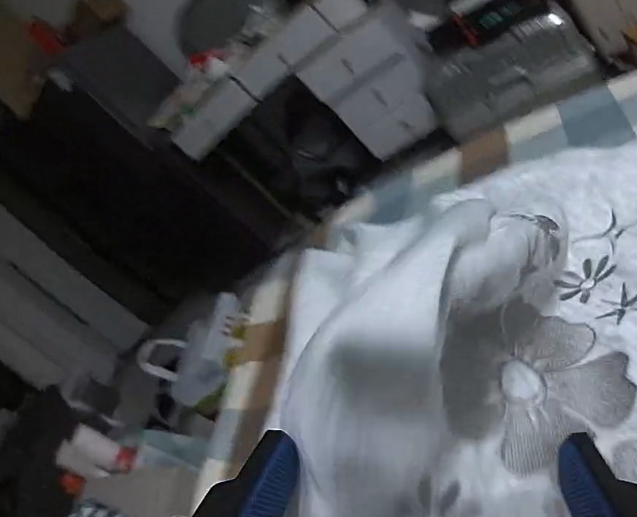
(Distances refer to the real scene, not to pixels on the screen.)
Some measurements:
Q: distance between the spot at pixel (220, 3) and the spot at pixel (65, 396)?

About 165 centimeters.

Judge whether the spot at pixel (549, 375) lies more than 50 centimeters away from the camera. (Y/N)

N.

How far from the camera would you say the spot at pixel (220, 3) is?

About 165 centimeters.

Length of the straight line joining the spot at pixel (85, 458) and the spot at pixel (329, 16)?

About 141 centimeters.

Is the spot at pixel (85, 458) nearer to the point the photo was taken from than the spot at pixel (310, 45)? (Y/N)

Y.

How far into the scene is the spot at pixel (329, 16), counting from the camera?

About 129 centimeters.

